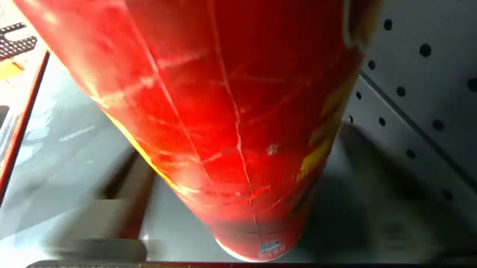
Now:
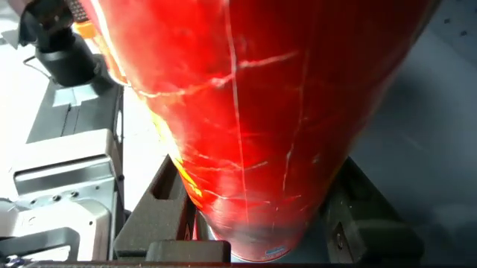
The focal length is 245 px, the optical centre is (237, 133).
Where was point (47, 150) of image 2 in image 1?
out of view
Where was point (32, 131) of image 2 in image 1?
out of view
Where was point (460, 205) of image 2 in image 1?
out of view
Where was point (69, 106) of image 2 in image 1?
out of view
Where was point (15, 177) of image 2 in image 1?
out of view
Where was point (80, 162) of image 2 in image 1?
out of view
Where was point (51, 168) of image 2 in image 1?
out of view
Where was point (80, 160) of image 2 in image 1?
out of view
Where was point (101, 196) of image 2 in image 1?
out of view
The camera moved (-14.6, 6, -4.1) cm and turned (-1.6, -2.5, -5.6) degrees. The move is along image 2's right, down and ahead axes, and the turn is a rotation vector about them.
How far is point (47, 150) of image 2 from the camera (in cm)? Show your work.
In image 1: out of view, so can't triangulate
Depth ≈ 37.3 cm
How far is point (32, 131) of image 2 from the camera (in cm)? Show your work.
In image 1: out of view, so can't triangulate
Depth ≈ 40.2 cm
